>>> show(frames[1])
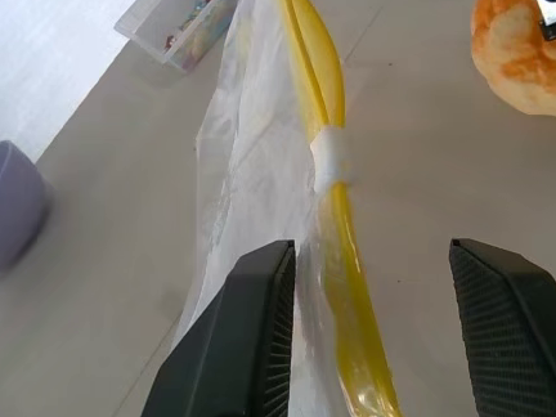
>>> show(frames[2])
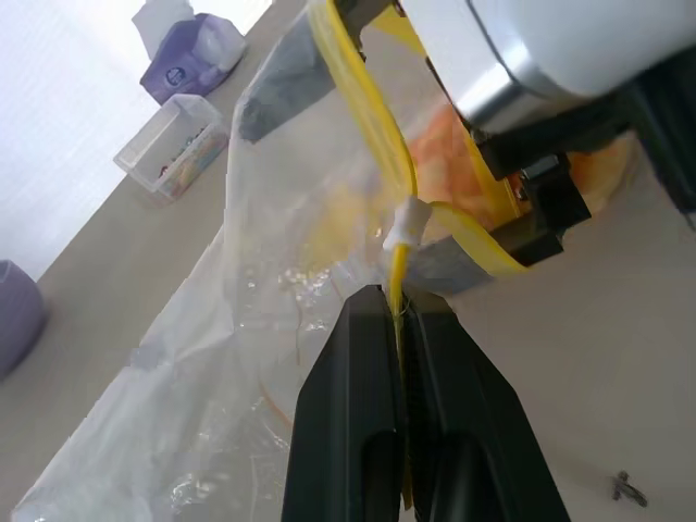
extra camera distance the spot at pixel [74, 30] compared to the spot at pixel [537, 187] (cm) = 60.5
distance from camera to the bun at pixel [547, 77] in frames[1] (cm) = 16.7
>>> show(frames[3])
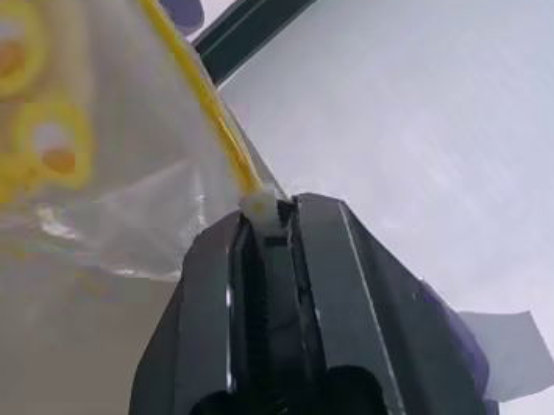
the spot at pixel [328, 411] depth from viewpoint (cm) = 6.6
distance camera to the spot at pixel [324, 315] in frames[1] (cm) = 9.2
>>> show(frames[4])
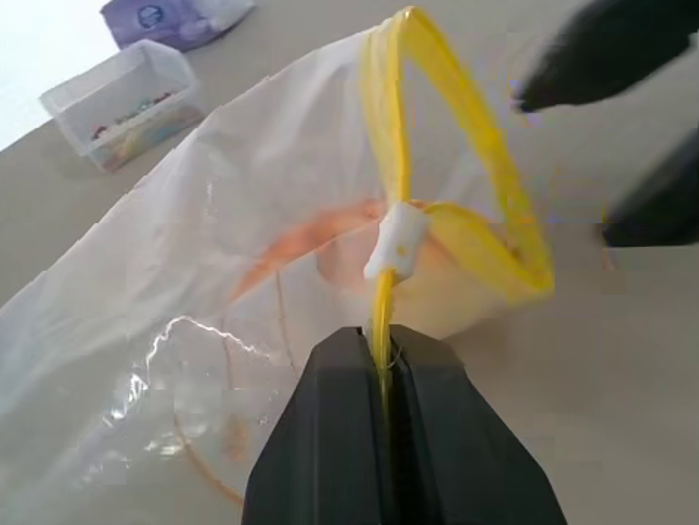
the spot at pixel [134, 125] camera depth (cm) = 44.6
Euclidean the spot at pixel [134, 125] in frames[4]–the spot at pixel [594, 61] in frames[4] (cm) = 35.9
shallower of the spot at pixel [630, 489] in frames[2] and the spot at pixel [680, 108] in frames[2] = spot at pixel [680, 108] in frames[2]
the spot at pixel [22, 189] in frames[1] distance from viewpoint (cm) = 48.8
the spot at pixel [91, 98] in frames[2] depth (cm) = 76.8
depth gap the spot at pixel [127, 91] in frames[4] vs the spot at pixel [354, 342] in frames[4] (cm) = 43.6
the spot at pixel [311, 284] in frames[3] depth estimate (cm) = 7.3
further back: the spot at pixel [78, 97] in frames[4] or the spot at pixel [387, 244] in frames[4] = spot at pixel [78, 97] in frames[4]
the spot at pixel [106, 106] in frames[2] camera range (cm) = 78.3
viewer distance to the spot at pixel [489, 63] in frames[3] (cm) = 74.9
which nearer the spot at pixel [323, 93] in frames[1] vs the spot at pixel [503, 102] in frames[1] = spot at pixel [323, 93] in frames[1]
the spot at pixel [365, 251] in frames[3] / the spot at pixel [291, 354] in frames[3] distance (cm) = 1.5
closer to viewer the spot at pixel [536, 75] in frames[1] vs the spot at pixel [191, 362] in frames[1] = spot at pixel [191, 362] in frames[1]
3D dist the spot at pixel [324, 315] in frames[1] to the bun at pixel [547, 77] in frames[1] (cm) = 12.9
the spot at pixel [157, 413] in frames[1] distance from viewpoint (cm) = 6.2
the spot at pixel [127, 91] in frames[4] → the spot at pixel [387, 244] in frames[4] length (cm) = 49.1
